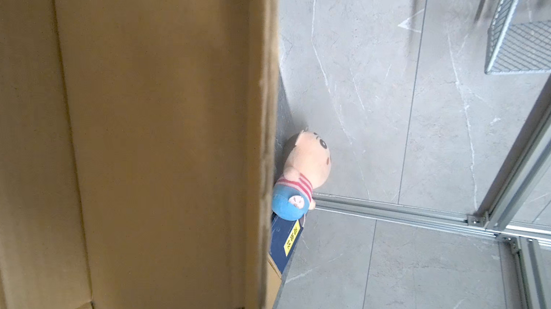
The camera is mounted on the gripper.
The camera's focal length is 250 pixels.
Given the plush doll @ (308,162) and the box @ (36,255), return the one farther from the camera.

The plush doll is further.

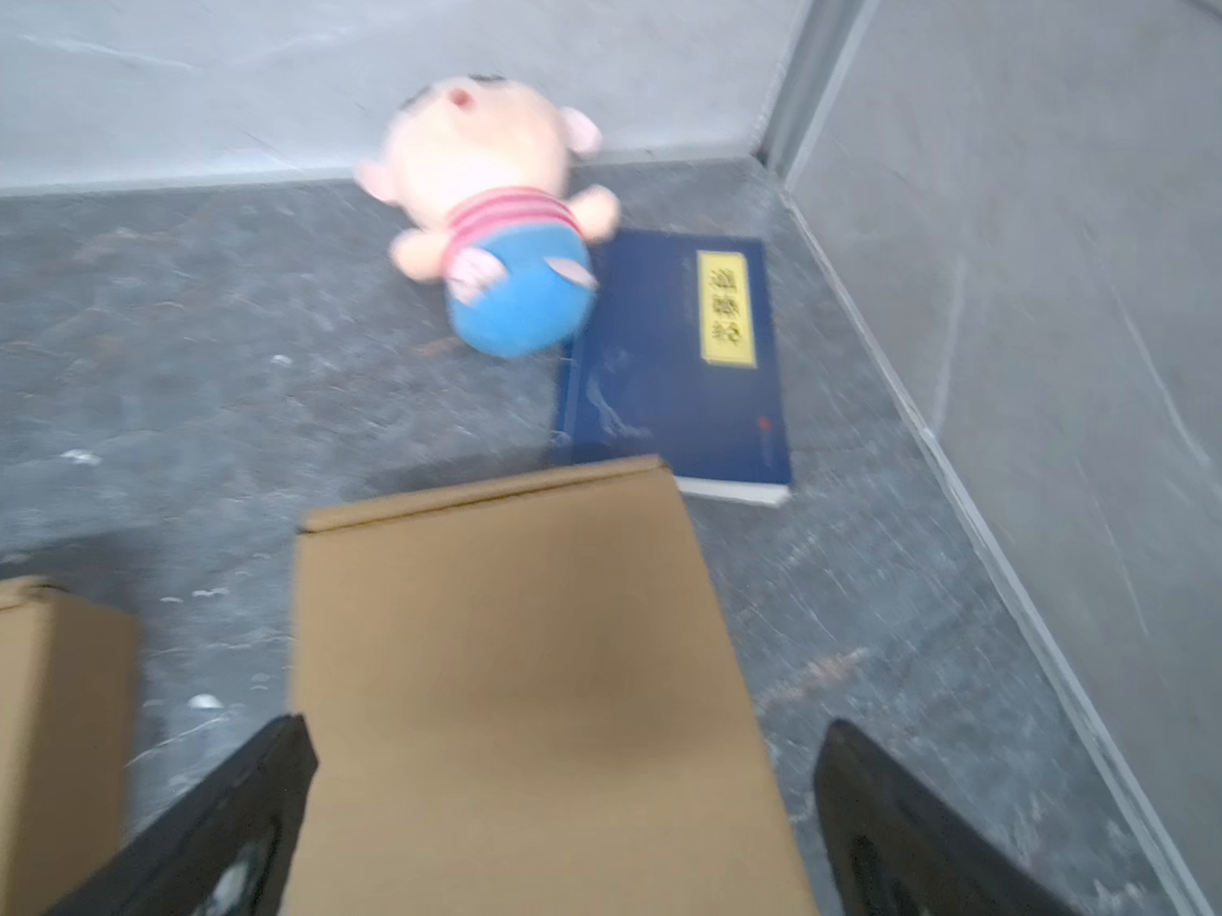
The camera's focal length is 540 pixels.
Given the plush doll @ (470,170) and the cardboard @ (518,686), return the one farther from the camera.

The plush doll is further.

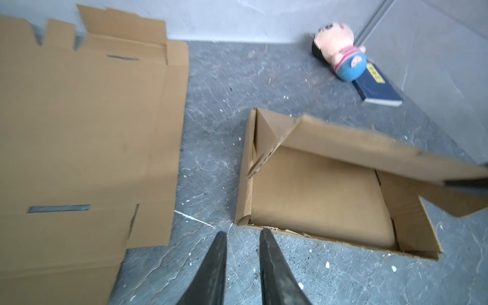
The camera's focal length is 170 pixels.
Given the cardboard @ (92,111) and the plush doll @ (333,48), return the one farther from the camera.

The plush doll is further.

